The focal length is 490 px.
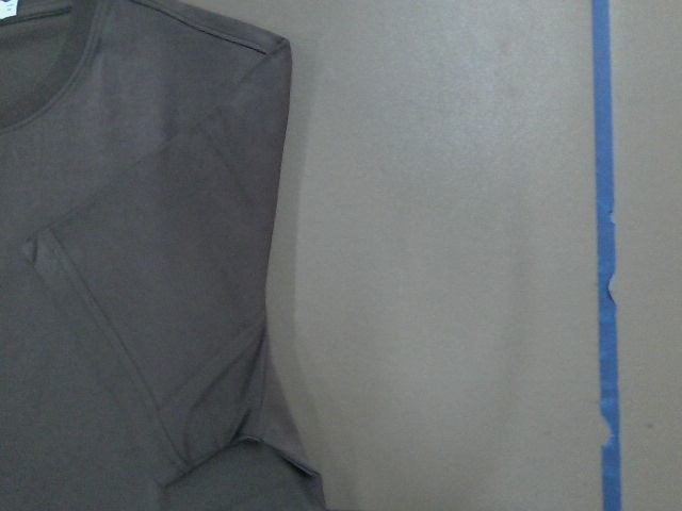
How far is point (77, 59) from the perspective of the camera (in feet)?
1.058

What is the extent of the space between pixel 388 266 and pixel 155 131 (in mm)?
170

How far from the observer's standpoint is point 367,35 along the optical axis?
0.305m

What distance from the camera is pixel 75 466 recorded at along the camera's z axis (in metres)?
0.297

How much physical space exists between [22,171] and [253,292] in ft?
0.569

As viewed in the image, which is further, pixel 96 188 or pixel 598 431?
pixel 96 188

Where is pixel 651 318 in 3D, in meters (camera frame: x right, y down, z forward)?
(0.173, 0.036, 0.275)

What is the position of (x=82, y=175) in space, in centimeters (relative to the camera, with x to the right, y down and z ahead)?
(-16.7, -5.1, 31.6)

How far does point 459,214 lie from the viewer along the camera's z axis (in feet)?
0.953

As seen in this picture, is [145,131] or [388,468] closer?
[388,468]

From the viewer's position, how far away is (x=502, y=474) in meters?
0.276

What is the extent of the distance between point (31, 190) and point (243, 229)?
144 mm

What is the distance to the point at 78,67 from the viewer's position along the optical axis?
1.056 ft

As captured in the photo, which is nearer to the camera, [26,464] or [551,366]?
[551,366]

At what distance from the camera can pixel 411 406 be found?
11.19 inches

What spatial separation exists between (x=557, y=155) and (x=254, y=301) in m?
0.199

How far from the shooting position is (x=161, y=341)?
299 millimetres

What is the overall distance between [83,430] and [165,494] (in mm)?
64

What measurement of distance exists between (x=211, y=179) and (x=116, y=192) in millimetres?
62

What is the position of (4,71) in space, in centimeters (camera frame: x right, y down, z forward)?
(-22.6, -12.2, 32.7)

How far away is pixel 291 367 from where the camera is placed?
0.959ft
